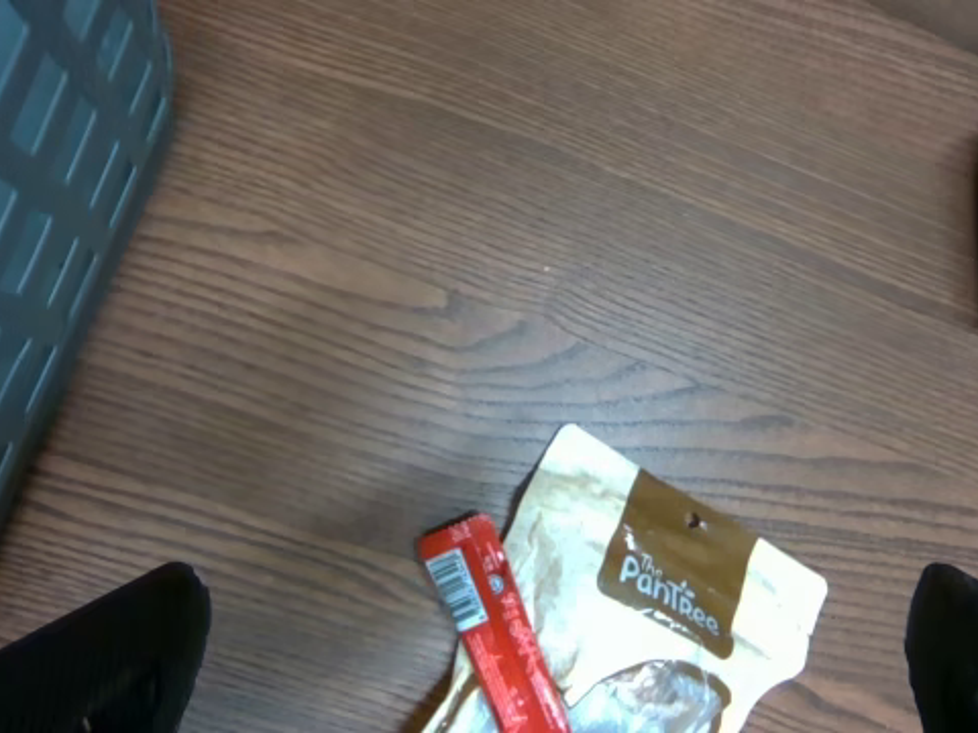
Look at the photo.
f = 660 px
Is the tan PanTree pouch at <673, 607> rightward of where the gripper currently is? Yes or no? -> yes
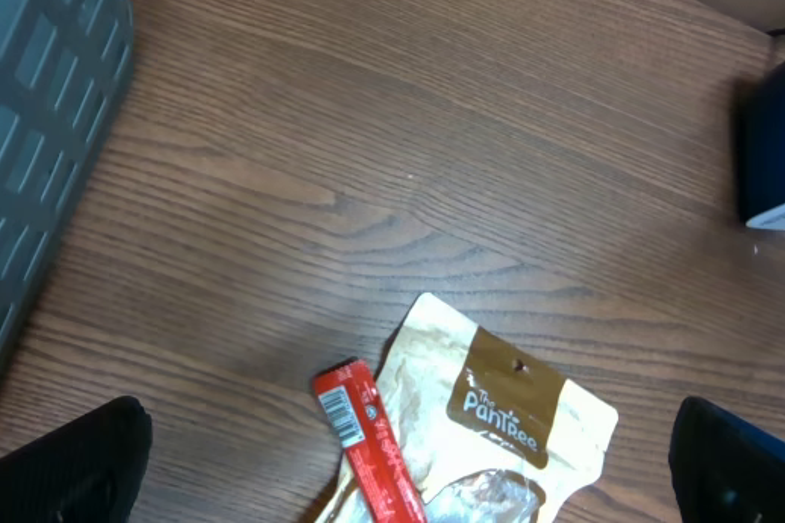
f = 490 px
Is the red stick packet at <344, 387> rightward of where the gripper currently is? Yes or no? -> no
